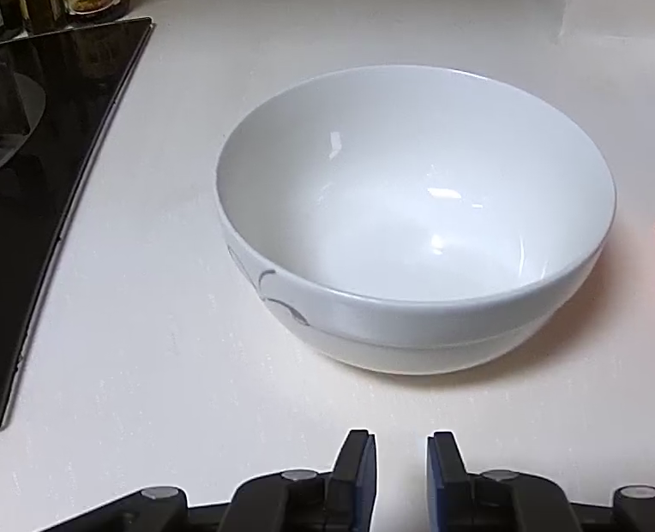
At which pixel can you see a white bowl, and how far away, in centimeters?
(417,215), 31.0 centimeters

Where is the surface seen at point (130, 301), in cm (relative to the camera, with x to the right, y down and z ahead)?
(-9.5, 1.6, 29.8)

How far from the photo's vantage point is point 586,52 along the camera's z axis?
0.49 meters

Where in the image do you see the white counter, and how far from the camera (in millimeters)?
[198,391], 260 millimeters

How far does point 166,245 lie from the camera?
326mm

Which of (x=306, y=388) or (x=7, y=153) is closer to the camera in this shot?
(x=306, y=388)

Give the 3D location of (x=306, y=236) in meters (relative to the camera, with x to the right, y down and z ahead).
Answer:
(-0.010, -0.014, 0.300)

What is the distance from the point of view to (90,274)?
1.025ft

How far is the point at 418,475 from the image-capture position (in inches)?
9.03

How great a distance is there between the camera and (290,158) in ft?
0.95

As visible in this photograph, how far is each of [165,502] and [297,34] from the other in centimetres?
47.4

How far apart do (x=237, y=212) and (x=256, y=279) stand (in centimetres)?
4.1

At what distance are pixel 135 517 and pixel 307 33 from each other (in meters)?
0.48

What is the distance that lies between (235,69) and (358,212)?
214 millimetres

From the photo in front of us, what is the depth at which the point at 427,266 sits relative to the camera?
0.29 metres

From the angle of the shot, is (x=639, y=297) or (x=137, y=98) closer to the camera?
(x=639, y=297)

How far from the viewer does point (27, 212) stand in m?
0.34

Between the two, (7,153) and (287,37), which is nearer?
(7,153)

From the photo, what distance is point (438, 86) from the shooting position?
0.971ft
